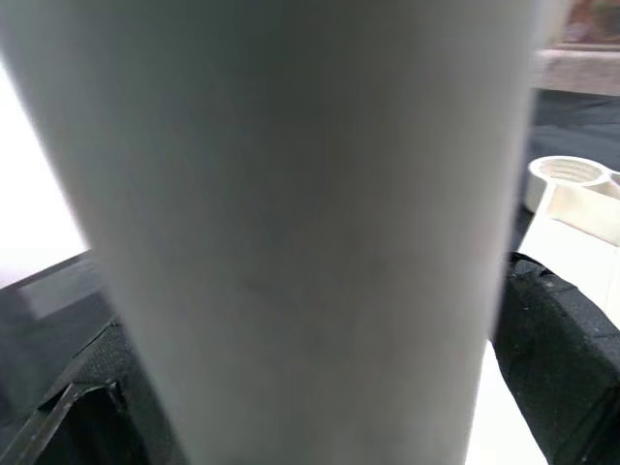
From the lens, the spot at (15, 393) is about 22.0 centimetres away.
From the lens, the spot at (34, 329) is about 26.1 centimetres away.
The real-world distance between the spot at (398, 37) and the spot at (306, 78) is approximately 1.1 centimetres.
